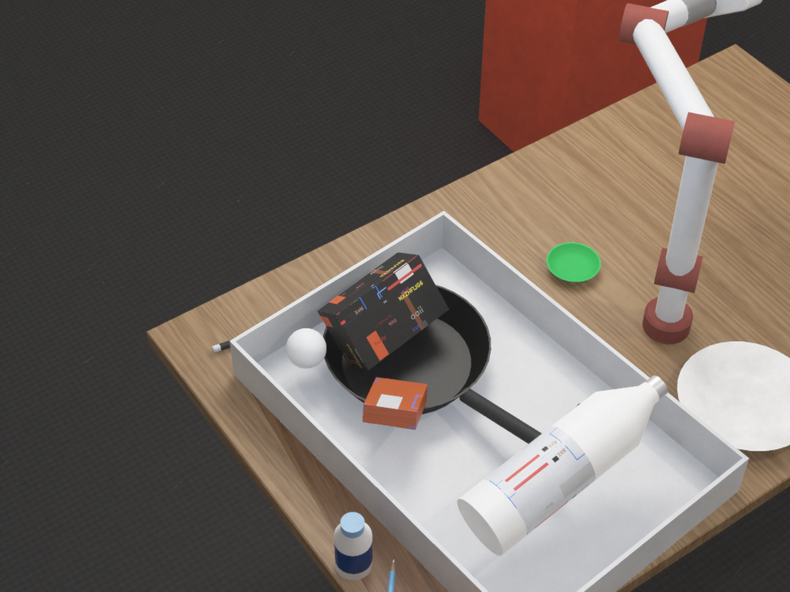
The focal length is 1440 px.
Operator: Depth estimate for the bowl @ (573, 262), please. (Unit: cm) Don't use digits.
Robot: Two hundred twenty-two centimetres.
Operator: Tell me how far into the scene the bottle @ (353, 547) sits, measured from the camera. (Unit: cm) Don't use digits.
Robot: One hundred seventy-nine centimetres.
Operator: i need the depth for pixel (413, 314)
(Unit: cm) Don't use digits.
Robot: Two hundred four centimetres.
